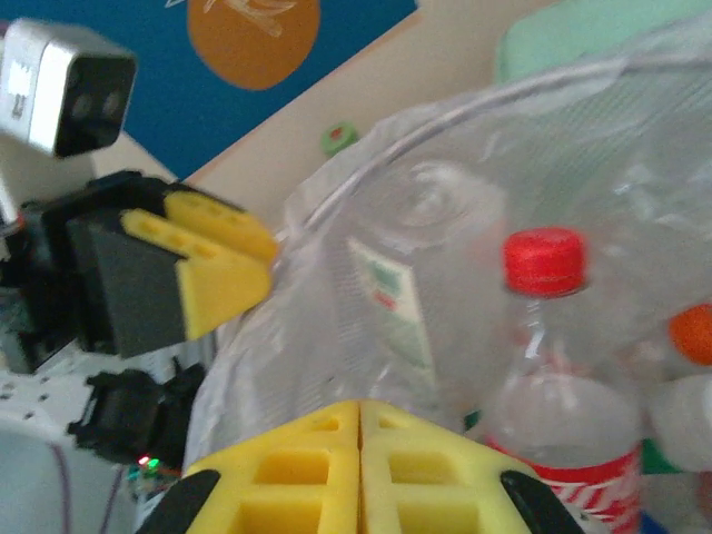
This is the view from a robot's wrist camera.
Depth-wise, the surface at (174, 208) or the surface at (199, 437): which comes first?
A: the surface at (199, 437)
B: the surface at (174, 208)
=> A
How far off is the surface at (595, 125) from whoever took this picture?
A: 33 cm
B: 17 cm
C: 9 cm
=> B
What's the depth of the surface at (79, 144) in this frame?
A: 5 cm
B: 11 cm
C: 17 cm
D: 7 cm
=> C
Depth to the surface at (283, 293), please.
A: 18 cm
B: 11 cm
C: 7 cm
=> A
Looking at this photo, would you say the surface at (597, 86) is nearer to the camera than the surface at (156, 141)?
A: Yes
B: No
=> A
